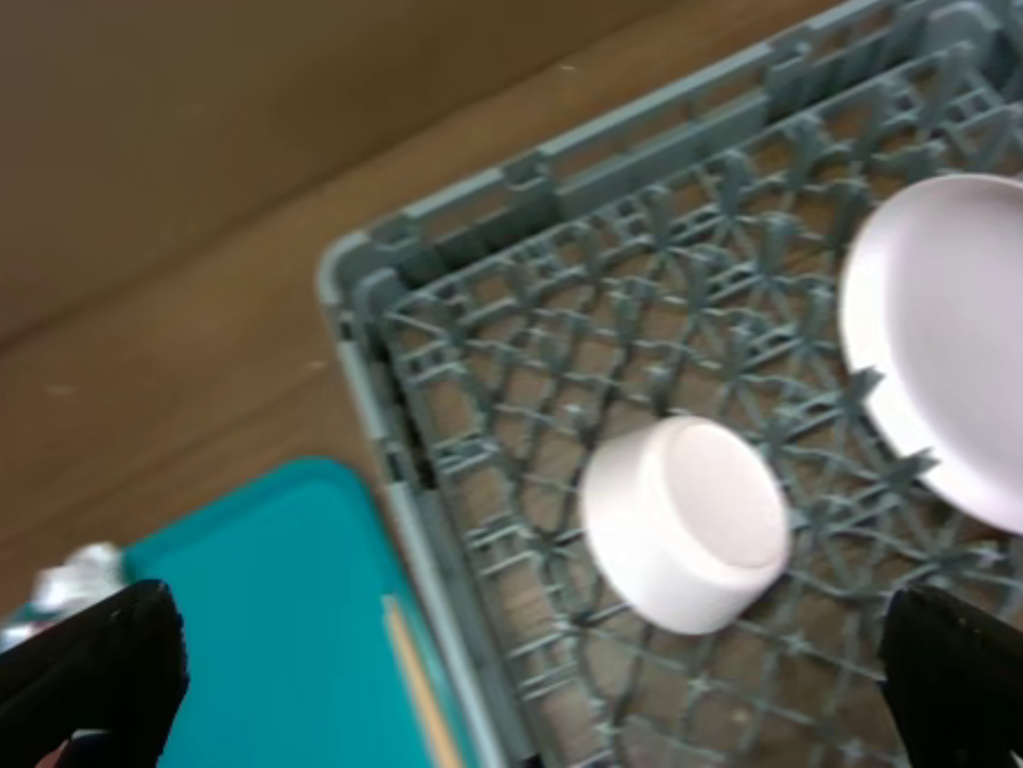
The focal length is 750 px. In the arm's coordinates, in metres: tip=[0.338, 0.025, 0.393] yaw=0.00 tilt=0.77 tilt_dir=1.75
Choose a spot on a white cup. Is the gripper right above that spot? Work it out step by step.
White cup: pixel (686, 523)
Spot straight below the gripper: (639, 609)
Gap right in the picture ~ 0.025 m
Gap up in the picture ~ 0.040 m
Picture right, in the arm's axes = (cos(yaw), sin(yaw)) = (cos(0.00), sin(0.00)) = (1.000, 0.000)
Picture up, in the arm's axes = (-sin(yaw), cos(yaw)) = (0.000, 1.000)
Move = gap right * picture right + gap up * picture up = 0.025 * (1.000, 0.000) + 0.040 * (0.000, 1.000) = (0.025, 0.040) m
New position = tip + move = (0.338, 0.025) + (0.025, 0.040) = (0.363, 0.065) m
Length of the move = sqrt(0.025**2 + 0.040**2) = 0.047 m
Lined up (within 0.02 m)? 0.047 >= 0.02, so no
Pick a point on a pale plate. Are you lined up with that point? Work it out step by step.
Pale plate: pixel (1012, 311)
Spot straight below the gripper: (639, 609)
Gap right in the picture ~ 0.188 m
Gap up in the picture ~ 0.138 m
Picture right, in the arm's axes = (cos(yaw), sin(yaw)) = (cos(0.00), sin(0.00)) = (1.000, 0.000)
Picture up, in the arm's axes = (-sin(yaw), cos(yaw)) = (0.000, 1.000)
Move = gap right * picture right + gap up * picture up = 0.188 * (1.000, 0.000) + 0.138 * (0.000, 1.000) = (0.188, 0.138) m
New position = tip + move = (0.338, 0.025) + (0.188, 0.138) = (0.526, 0.163) m
Length of the move = sqrt(0.188**2 + 0.138**2) = 0.233 m
Lined up (within 0.02 m)? 0.233 >= 0.02, so no
